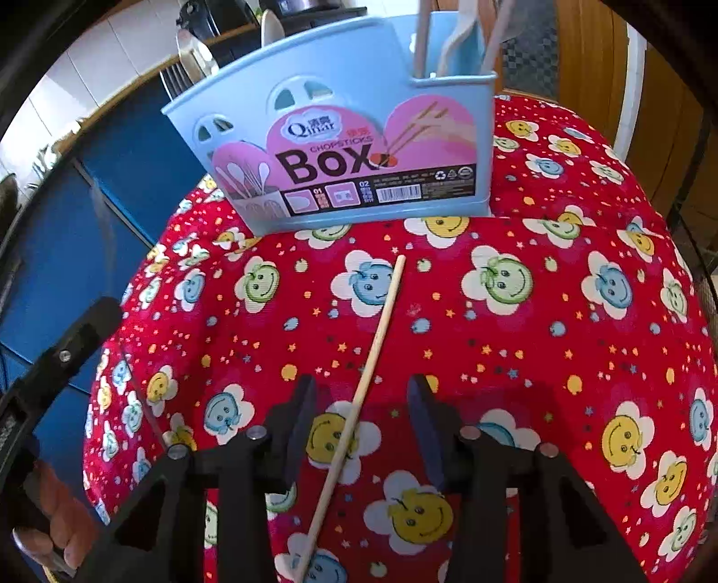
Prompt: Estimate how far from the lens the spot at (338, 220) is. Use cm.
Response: 18.0

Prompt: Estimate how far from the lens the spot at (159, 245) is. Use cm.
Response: 28.1

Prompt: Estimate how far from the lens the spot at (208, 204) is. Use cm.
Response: 27.3

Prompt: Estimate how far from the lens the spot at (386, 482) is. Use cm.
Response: 10.6

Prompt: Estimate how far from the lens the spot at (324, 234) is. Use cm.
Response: 17.4

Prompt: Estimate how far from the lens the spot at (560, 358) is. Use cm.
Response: 10.8

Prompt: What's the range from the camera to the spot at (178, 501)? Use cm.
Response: 4.6

